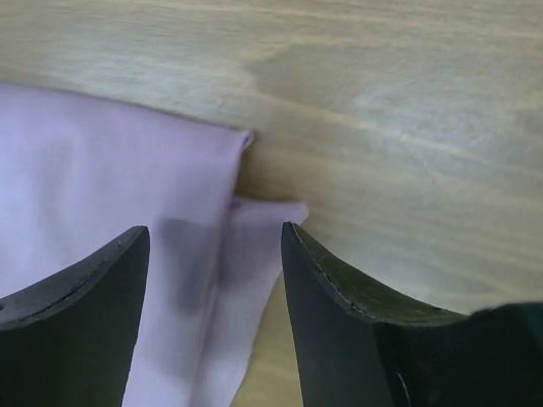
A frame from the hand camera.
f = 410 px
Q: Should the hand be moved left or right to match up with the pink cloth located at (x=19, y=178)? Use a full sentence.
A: For alignment with the pink cloth located at (x=19, y=178), the direction of travel is left.
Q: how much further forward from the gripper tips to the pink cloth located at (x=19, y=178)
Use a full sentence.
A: In the gripper's forward direction, the gap from the tips to the pink cloth located at (x=19, y=178) measures 28mm.
